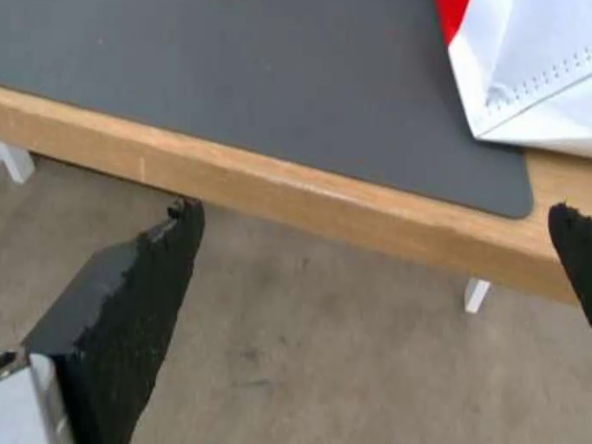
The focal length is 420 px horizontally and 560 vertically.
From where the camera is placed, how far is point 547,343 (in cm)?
104.3

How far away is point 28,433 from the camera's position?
0.067 meters

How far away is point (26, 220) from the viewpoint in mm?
1154

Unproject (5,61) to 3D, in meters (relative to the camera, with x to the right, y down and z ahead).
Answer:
(-0.155, -0.065, 0.249)

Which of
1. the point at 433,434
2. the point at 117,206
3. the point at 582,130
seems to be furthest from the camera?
the point at 117,206

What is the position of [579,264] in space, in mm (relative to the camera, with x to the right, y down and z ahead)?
(75, 8, 104)

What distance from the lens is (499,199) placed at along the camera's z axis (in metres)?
0.197

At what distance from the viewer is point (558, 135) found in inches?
7.86

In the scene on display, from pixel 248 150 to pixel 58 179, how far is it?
1.194m

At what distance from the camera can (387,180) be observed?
204 millimetres

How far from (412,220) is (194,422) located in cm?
81.3

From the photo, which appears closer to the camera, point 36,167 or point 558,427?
point 558,427

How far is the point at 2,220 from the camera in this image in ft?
3.763

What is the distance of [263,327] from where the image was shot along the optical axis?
1.029 metres

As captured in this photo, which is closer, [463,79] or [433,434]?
[463,79]

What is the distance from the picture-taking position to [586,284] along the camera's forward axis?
0.101 metres

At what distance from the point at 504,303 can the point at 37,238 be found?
1210 millimetres

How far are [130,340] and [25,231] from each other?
3.990 feet

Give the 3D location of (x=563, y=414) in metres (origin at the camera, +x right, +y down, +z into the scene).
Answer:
(0.640, 0.346, 0.944)

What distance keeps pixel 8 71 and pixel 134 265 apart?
0.658ft

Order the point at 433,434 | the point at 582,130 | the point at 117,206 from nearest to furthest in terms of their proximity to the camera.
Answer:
the point at 582,130 < the point at 433,434 < the point at 117,206

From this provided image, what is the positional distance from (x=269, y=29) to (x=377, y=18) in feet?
0.249
